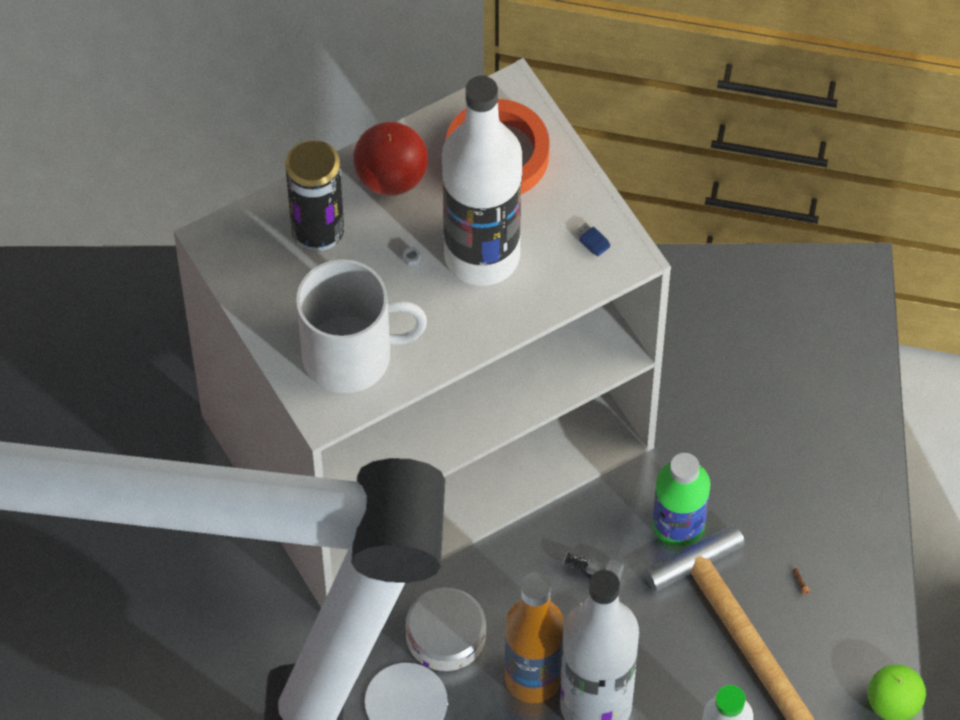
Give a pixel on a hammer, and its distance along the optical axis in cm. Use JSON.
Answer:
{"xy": [729, 611], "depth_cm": 374.2}

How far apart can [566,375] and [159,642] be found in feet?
1.718

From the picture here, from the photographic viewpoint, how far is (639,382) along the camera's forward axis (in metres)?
3.765

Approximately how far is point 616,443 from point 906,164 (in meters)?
0.872

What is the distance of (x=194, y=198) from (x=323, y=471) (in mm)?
1535

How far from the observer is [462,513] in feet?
12.520

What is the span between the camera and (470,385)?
3.670m

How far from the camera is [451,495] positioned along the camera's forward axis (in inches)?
150.65

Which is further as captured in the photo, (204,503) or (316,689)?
(316,689)

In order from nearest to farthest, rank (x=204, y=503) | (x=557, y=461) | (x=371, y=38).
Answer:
(x=204, y=503) < (x=557, y=461) < (x=371, y=38)

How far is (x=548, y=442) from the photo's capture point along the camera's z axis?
3.857 m

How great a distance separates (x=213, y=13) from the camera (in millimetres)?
5249

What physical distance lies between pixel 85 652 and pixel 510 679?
45.6 cm

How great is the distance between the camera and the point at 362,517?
121.27 inches

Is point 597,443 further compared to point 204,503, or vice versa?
point 597,443

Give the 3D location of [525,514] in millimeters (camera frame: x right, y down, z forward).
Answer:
(49, 168, 3822)

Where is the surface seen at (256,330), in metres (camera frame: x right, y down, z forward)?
(-0.221, -0.029, 3.478)

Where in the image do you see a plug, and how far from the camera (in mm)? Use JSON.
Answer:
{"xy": [593, 239], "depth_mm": 3517}

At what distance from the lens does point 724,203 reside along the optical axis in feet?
15.293
